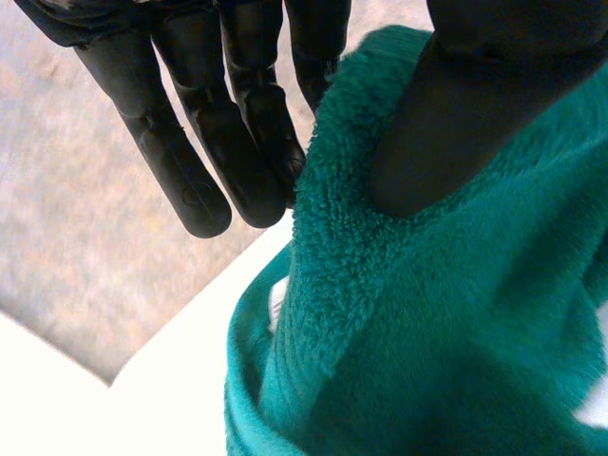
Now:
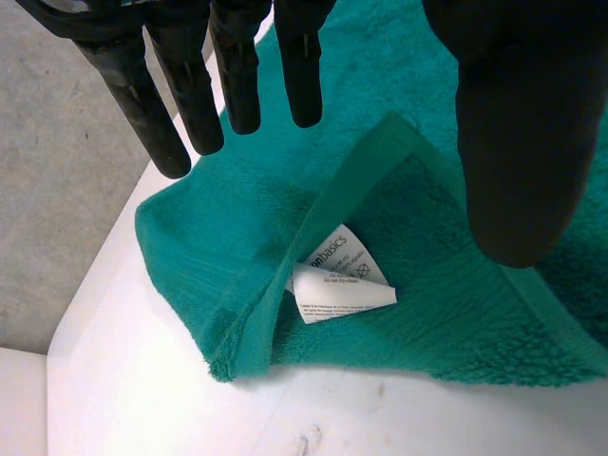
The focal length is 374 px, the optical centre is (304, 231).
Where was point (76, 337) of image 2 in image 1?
[144, 384]
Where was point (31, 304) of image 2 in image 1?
[117, 335]
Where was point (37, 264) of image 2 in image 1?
[136, 301]
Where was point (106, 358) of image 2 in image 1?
[168, 423]
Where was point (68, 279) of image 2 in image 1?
[155, 322]
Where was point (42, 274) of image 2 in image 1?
[136, 310]
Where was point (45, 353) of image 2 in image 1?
[110, 384]
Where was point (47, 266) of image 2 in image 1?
[143, 305]
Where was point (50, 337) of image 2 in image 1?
[120, 371]
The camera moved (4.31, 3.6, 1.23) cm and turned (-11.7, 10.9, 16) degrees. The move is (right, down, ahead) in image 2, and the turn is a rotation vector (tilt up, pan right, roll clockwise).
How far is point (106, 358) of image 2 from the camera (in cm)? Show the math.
Match in image 1: (168, 423)
Lens distortion: small
Corrected for the turn = (168, 423) rotated by (11.7, -10.9, -16) degrees = (148, 384)
Parallax in x = 148 - 106 = 42 px
Pixels from centre = 148 - 304 = -156 px
Depth = (focal length * move right - pixels from centre * move ahead) / parallax = (374 * 4.31 - (-156) * 1.23) / 42 = (1611.94 - (-191.88)) / 42 = 1803.82 / 42 = 42.9 cm
